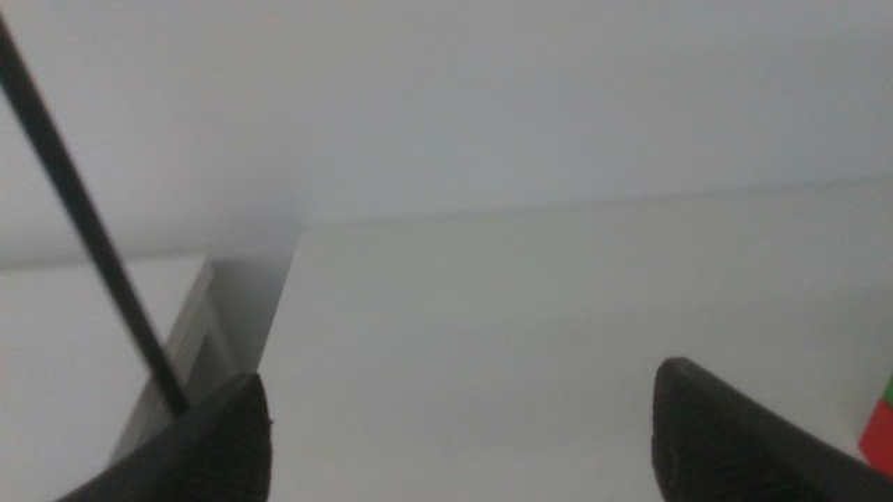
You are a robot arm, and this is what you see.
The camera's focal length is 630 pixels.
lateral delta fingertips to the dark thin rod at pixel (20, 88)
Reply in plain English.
Lining my fingers up with the dark thin rod at pixel (20, 88) takes a sideways move of 26.6 centimetres to the left.
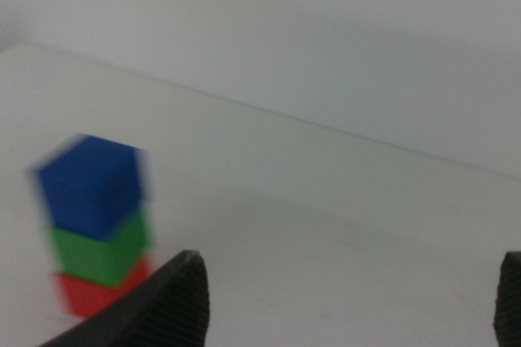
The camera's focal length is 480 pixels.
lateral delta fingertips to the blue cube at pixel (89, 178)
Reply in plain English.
Lining my fingers up with the blue cube at pixel (89, 178) takes a sideways move of 17.1 centimetres to the left.
